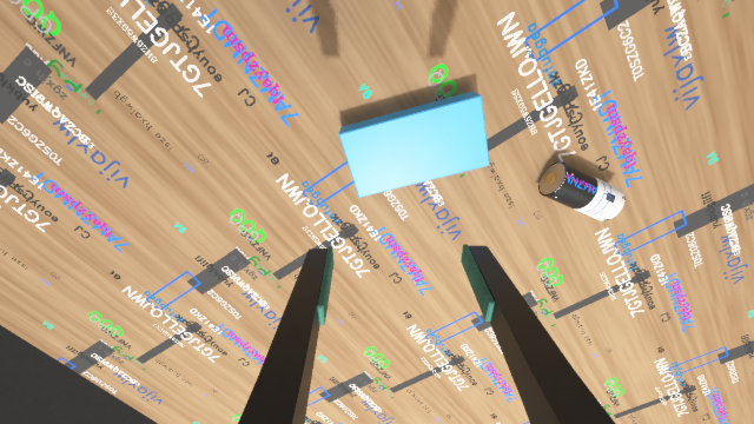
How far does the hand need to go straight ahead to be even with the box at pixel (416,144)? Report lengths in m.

0.105 m

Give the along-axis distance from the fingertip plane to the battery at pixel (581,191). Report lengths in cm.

9.8 cm

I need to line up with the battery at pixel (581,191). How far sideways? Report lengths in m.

0.132 m to the right

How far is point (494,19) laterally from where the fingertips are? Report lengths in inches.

2.6 in to the right

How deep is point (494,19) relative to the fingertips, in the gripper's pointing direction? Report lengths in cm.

12.9 cm

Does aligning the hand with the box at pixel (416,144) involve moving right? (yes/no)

Yes

